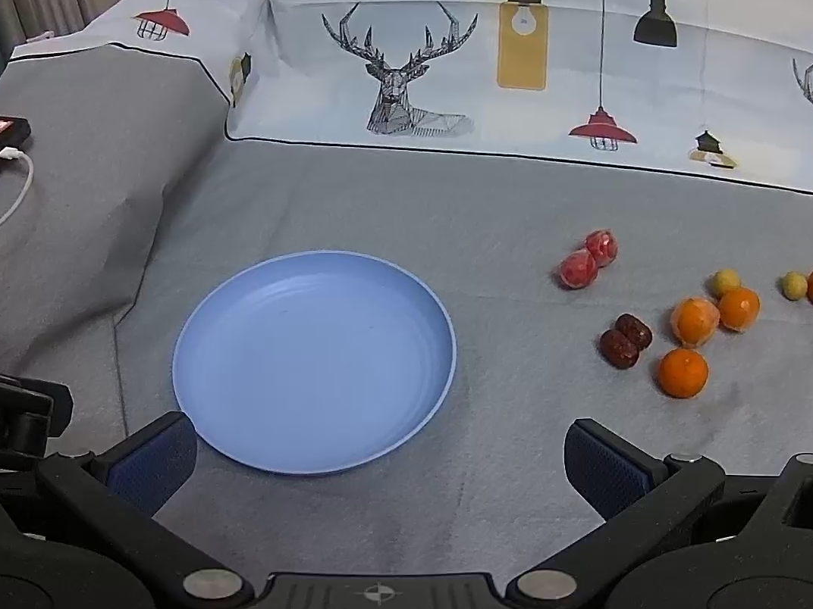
In an upside-down mirrored copy of this picture, flipped only top to bottom, which half holds the plastic-wrapped red apple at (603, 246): left or right? -> right
If the plastic-wrapped red apple and the deer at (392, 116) were slid sideways until both sat on one line of sight from the camera, which would be hidden behind the other, the plastic-wrapped red apple or the deer? -> the deer
If the arm picks up the plastic-wrapped red apple and sets it down on the deer, is its sideways motion in the image rightward? -> no
Would the plastic-wrapped red apple take up more of the picture if it were relocated to the deer's position? -> no
